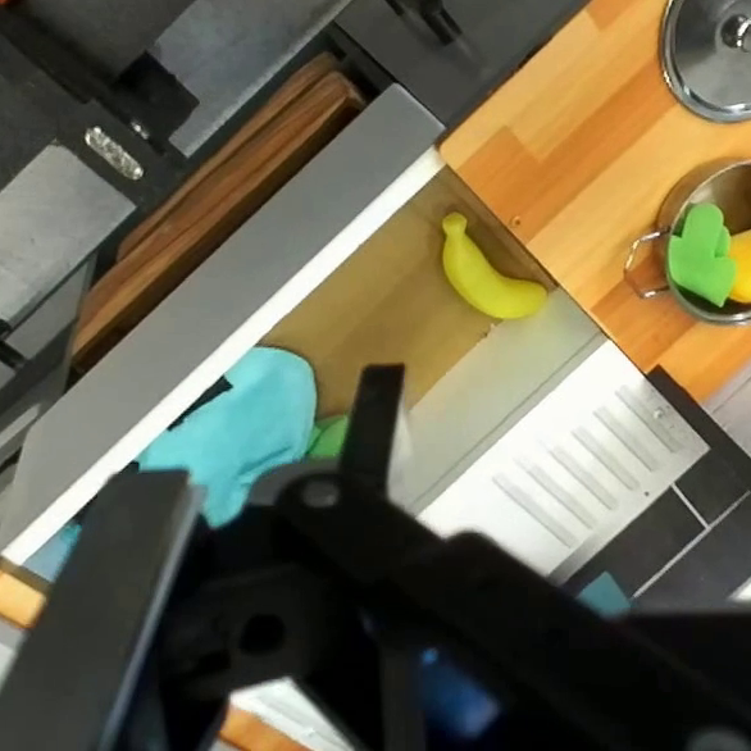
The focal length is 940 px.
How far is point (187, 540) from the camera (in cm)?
10.4
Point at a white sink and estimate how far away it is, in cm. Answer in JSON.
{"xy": [594, 458], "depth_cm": 62.1}
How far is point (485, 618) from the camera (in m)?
0.085
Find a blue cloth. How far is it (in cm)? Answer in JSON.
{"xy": [253, 410], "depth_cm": 61.5}
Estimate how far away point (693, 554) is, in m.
0.603
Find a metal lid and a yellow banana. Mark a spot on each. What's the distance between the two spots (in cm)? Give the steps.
Metal lid: at (711, 66), depth ≈ 52.8 cm
Yellow banana: at (483, 278), depth ≈ 63.3 cm
Difference across the image ≈ 17.6 cm
Depth difference = 63.3 - 52.8 = 10.5 cm
Total distance = sqrt(difference across the image^2 + depth difference^2) = sqrt(17.6^2 + 10.5^2) = 20.5 cm
